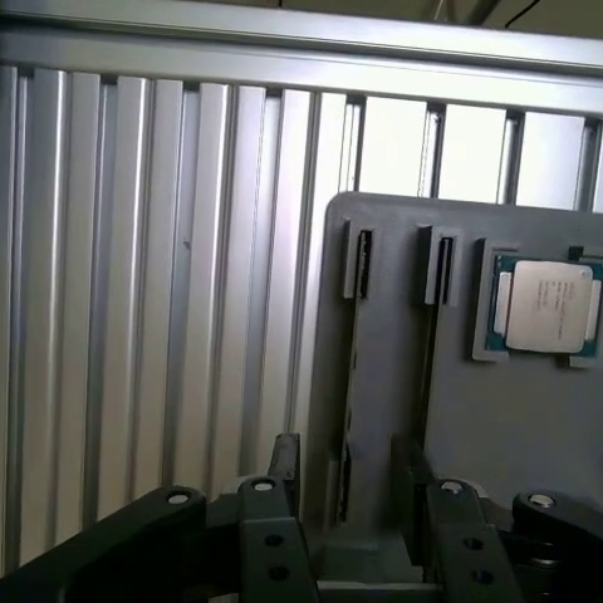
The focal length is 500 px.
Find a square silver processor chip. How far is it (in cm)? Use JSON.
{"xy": [550, 292], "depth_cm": 22.8}
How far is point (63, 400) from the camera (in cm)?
24.9
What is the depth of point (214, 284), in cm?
24.7
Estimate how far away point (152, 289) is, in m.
0.246
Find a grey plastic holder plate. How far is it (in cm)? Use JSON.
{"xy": [525, 421], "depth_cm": 24.7}
